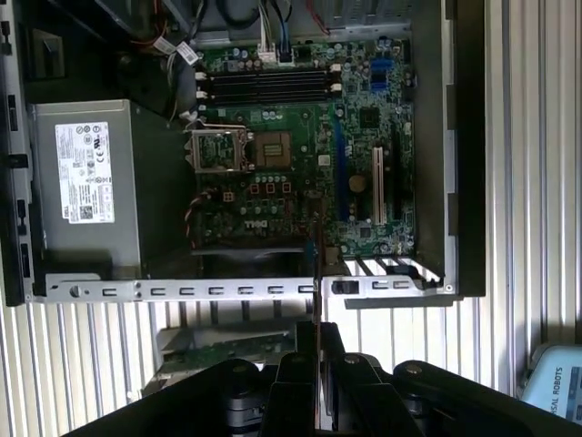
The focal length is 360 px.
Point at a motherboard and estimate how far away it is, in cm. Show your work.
Position in the image: (322, 117)
Edges: (197, 147), (413, 148)
Size in pixels = sqrt((413 - 197)^2 + (148 - 147)^2) = 216 px
True size: about 24.1 cm
Depth = focal length * true size / size in pixels = 360 * 24.1 / 216 = 40.2 cm
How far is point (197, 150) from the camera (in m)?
0.394
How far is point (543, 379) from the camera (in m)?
0.396
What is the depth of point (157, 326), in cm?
44.3
